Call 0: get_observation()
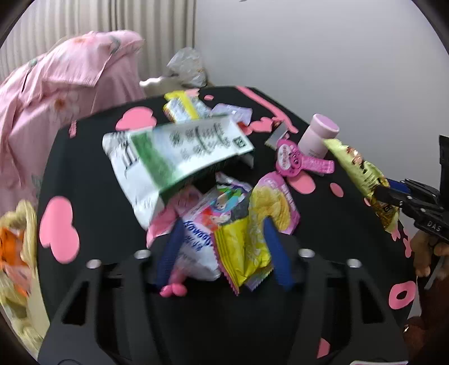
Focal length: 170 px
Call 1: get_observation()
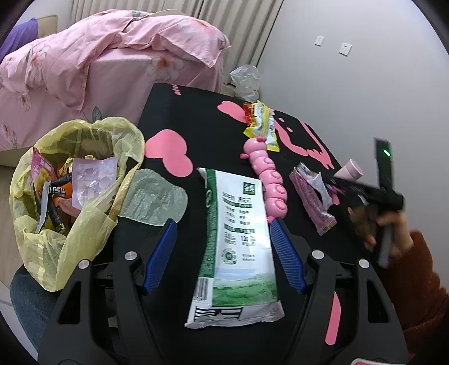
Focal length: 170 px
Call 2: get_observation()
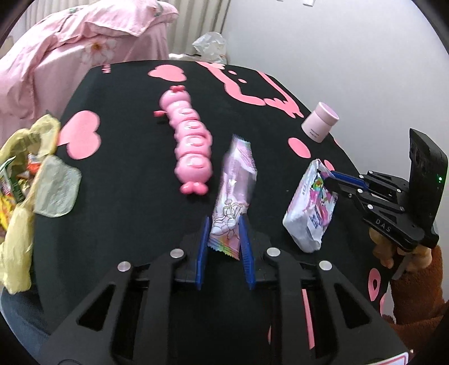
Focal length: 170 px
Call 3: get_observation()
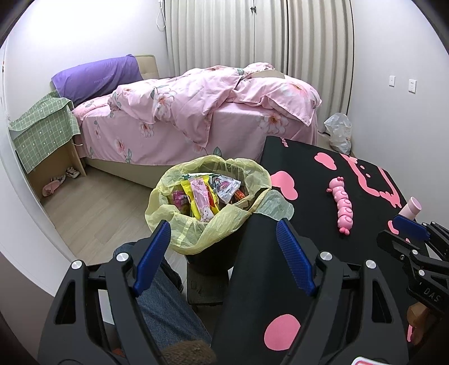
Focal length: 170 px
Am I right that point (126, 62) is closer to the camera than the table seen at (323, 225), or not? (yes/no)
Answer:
no
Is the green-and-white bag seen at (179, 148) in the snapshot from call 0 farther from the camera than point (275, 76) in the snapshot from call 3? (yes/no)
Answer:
no
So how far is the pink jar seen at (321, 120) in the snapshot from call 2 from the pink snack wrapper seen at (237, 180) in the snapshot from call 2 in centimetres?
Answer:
23.5
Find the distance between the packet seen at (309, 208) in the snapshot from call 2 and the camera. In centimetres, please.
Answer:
14.0
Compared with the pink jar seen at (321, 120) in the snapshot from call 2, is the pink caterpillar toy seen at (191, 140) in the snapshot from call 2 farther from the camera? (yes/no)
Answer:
no
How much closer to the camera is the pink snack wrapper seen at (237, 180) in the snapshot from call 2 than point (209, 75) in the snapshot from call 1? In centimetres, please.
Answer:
26.9
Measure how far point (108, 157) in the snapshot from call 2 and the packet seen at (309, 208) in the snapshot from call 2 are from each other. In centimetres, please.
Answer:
20.0
